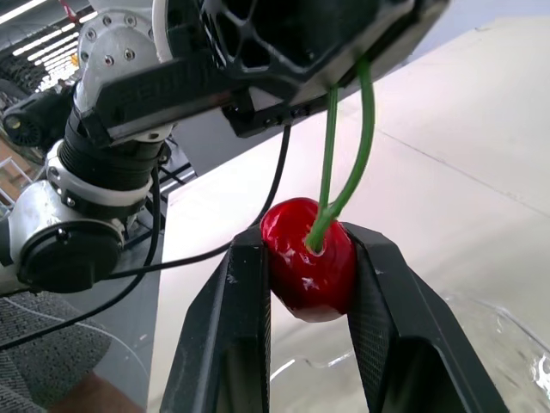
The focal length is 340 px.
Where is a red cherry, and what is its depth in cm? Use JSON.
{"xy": [312, 283], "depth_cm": 7.5}
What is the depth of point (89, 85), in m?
0.176
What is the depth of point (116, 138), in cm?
10.3
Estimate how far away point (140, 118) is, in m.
0.100
